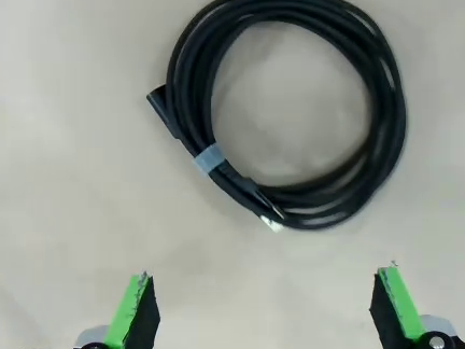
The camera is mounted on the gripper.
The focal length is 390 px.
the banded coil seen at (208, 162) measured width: 146 mm
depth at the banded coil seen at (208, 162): 211 mm
